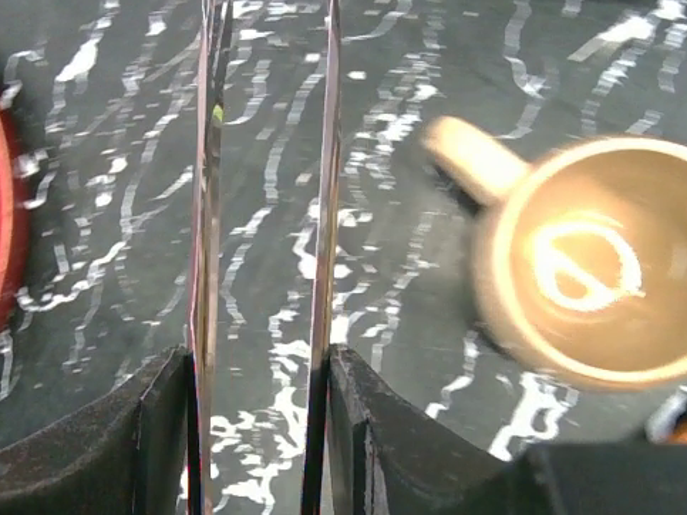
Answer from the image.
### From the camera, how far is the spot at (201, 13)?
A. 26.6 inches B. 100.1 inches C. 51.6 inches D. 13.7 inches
D

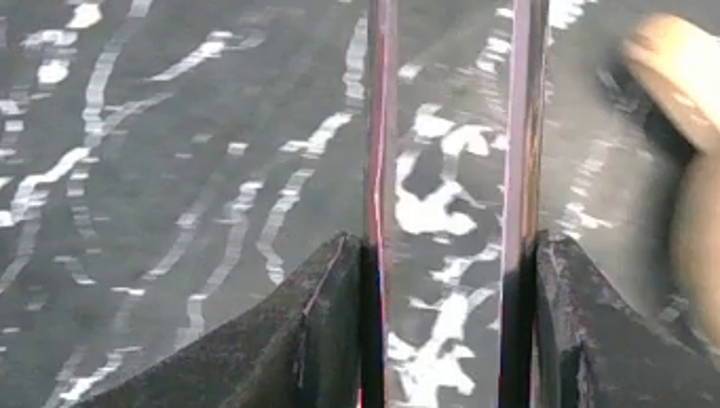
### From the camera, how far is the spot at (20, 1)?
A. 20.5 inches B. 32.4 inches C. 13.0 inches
C

